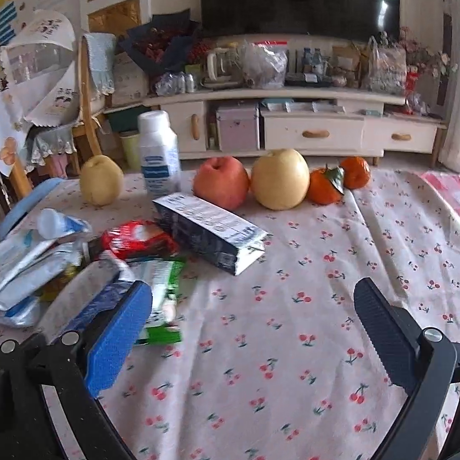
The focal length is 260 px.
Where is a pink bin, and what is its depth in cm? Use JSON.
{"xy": [235, 120], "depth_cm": 125.5}
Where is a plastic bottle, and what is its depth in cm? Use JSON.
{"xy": [159, 154], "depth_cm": 31.5}
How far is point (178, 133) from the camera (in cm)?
132.3
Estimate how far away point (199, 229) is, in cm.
25.7
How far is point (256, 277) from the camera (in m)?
0.26
